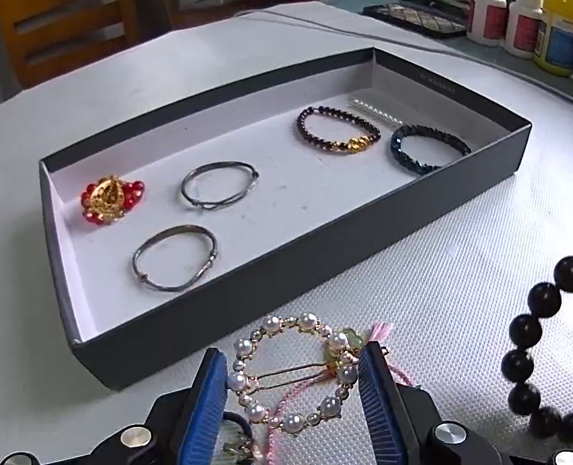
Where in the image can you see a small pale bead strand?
(372, 108)

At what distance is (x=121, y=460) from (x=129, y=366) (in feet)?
0.330

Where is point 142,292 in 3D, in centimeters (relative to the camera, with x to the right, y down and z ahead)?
(-7.6, 3.1, 20.6)

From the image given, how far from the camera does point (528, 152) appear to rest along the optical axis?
0.285 metres

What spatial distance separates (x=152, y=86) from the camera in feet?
1.347

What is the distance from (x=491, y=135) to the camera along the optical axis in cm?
27.1

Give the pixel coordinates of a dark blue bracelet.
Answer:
(430, 147)

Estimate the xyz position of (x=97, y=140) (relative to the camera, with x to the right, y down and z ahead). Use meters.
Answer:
(-0.132, -0.065, 0.260)

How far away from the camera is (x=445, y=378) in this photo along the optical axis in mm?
162

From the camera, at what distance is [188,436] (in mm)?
78

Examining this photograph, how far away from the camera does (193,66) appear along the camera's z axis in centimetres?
44.1

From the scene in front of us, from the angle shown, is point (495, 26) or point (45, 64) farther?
point (45, 64)

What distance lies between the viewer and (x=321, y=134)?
0.995 feet

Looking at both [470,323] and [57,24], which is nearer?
[470,323]

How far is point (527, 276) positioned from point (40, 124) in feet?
1.536

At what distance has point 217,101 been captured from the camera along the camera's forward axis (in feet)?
0.973

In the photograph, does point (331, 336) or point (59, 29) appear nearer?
point (331, 336)

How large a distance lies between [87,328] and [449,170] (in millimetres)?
202

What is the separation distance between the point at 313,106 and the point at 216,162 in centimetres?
10.6
